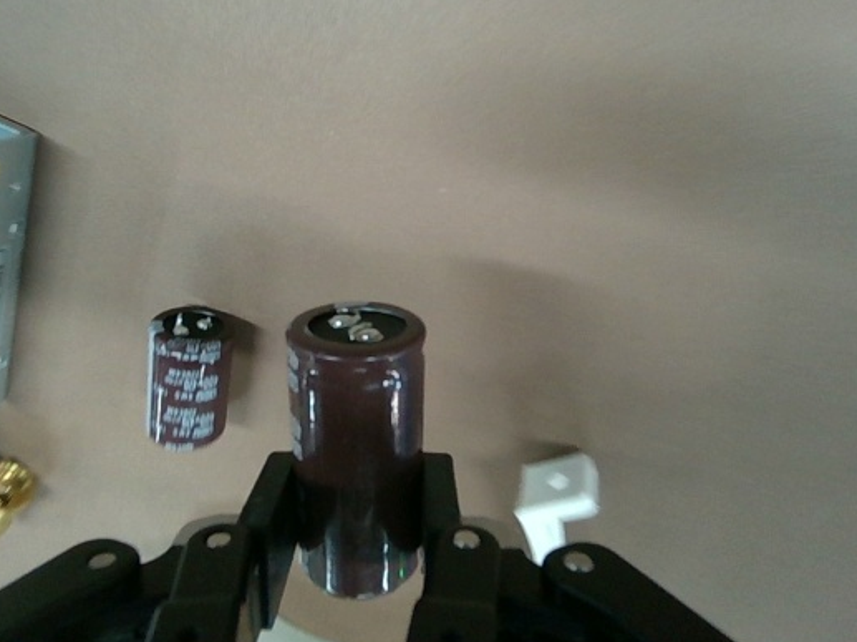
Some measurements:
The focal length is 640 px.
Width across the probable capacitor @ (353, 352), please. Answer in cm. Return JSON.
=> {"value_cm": 2.8}
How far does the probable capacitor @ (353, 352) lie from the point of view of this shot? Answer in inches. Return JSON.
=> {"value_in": 5.2}
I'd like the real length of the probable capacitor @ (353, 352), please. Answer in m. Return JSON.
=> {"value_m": 0.066}
